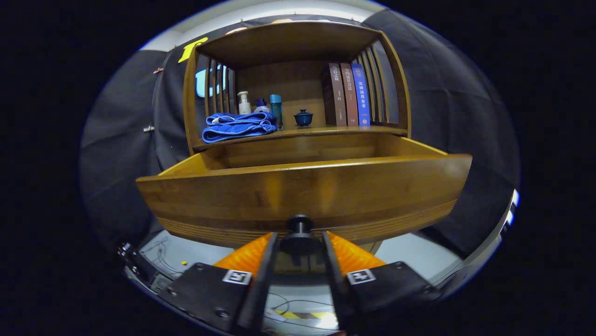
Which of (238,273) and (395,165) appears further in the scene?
(395,165)

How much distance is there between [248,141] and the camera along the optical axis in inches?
12.36

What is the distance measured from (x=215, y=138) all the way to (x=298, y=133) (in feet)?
0.656

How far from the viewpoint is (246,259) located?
88 mm

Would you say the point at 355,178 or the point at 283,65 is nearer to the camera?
the point at 355,178

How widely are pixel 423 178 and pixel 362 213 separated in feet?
0.291

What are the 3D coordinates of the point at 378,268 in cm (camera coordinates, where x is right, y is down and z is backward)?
(4.4, 6.1, -6.2)

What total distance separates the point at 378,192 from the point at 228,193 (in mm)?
152

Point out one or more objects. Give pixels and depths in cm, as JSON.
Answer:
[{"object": "counter", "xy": [326, 131], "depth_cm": 29.8}]

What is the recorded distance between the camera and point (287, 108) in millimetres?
593

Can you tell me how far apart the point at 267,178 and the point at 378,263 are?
119mm

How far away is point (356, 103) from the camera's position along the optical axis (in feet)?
1.419

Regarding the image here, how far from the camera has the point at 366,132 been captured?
0.297 meters

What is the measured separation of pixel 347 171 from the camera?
5.19 inches

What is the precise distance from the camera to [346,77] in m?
0.397

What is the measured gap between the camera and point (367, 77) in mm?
396

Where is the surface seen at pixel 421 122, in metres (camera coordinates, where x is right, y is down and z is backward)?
(0.741, -0.363, -0.672)

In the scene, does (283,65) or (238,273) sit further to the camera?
(283,65)
